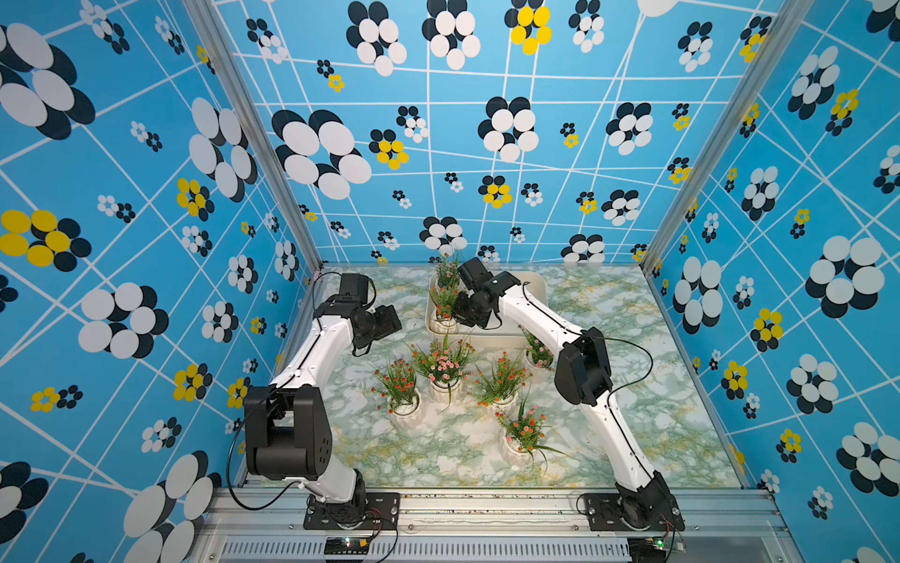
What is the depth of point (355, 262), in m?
1.271
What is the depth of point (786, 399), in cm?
73.8
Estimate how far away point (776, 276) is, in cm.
76.7
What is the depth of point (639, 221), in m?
1.125
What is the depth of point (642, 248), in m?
1.213
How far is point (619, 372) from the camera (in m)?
0.968
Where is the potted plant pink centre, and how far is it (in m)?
(443, 364), 0.808 m
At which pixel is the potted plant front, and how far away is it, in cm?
(524, 434), 70.7 cm
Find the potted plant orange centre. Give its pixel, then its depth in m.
(500, 388), 0.820 m
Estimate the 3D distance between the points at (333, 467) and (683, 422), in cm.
83.5
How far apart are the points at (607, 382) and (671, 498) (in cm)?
36.4
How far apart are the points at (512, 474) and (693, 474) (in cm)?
42.1
